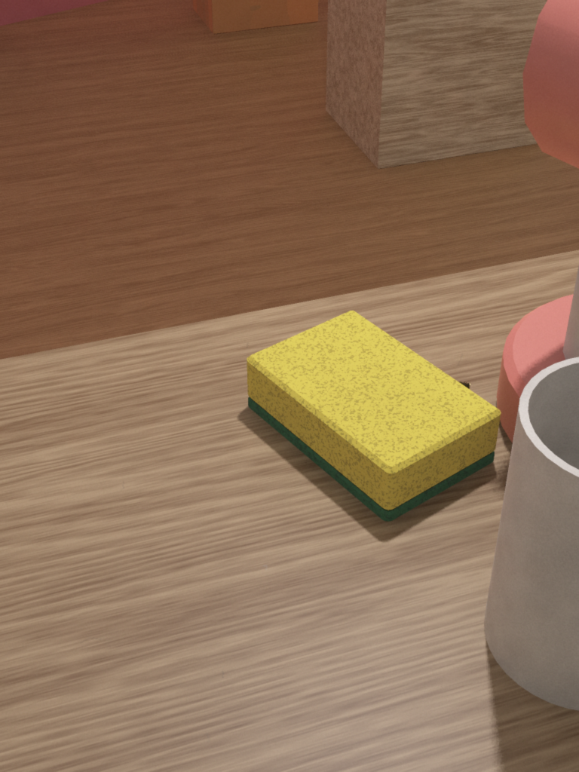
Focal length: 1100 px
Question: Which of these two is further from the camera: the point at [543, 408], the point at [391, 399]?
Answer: The point at [391, 399].

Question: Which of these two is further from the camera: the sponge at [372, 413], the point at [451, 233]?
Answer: The point at [451, 233].

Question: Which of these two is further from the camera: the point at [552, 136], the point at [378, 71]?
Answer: The point at [378, 71].

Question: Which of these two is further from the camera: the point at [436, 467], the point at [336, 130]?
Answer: The point at [336, 130].

